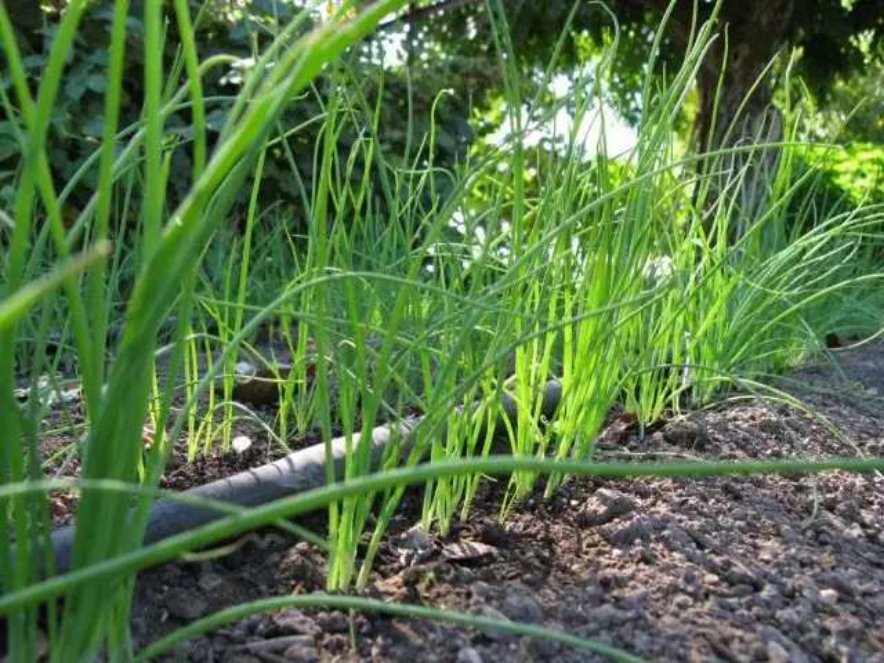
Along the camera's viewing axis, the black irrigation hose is 654 millimetres out.
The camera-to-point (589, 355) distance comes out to 659 millimetres.
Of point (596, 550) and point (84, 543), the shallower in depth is point (84, 543).
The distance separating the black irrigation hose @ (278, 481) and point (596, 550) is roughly 149 millimetres.
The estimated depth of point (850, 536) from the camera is 639 millimetres.
